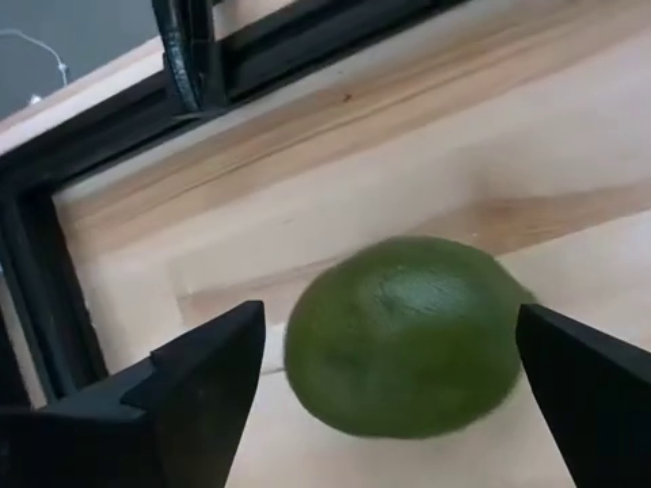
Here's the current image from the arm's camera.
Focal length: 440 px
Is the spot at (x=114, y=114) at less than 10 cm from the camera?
nope
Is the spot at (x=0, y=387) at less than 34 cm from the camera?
yep
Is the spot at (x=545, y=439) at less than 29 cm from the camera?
yep
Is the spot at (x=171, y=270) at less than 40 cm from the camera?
yep
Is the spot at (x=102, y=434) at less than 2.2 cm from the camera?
nope
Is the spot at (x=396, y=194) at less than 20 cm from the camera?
yep
